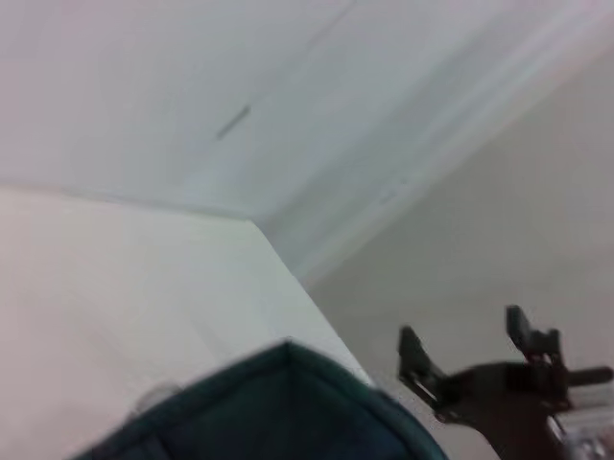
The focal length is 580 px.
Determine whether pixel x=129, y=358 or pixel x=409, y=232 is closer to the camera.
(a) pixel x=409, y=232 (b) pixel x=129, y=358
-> b
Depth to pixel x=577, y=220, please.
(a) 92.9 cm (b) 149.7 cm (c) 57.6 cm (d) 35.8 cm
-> b
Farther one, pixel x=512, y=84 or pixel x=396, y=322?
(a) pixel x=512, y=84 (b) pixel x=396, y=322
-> b
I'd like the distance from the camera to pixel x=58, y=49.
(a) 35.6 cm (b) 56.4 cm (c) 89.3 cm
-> a
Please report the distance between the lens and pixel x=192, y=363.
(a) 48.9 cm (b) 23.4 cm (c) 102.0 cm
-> a
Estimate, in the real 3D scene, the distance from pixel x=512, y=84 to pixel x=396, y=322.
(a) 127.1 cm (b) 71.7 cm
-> b
